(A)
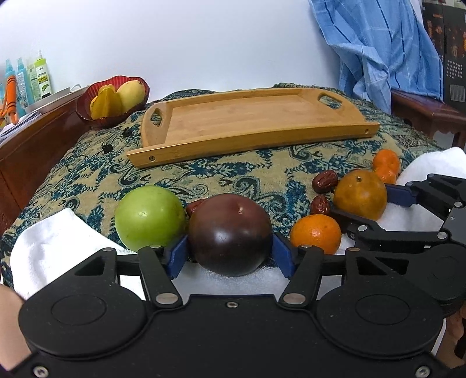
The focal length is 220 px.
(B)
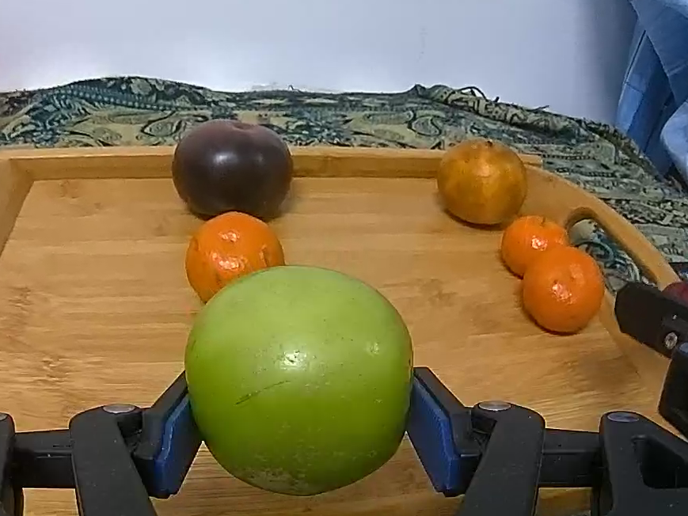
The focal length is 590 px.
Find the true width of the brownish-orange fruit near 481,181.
5.3 cm
